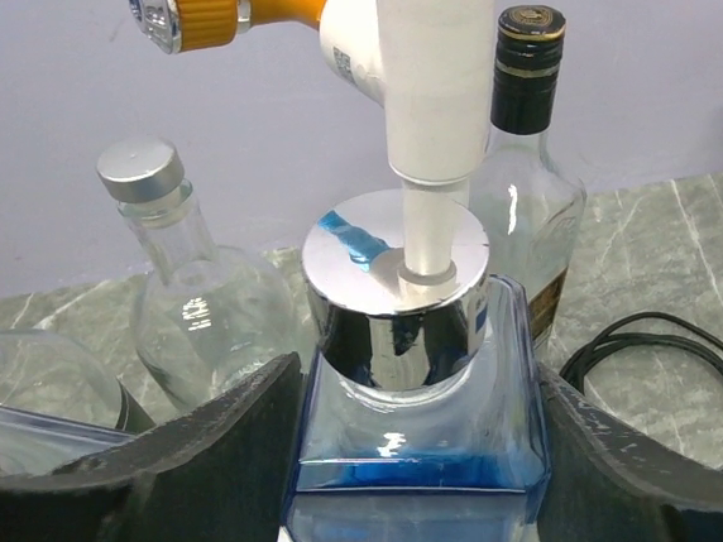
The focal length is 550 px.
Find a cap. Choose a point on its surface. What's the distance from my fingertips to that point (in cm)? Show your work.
Where the fingertips would meet: pixel (416, 370), depth ≈ 14.9 cm
Cap: pixel (139, 167), depth ≈ 23.0 cm
Ahead = object depth − fingertip depth = 23.0 − 14.9 = 8.1 cm
Right of the fingertips ≈ -12.1 cm
Down from the fingertips ≈ -7.7 cm
Total distance = √(ahead² + right² + down²) = √(8.1² + (-12.1)² + (-7.7)²) = 16.5 cm
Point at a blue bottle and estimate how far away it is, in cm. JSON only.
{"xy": [422, 455], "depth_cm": 11.4}
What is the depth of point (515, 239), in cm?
28.8
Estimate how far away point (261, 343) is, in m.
0.317
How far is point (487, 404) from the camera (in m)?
0.122
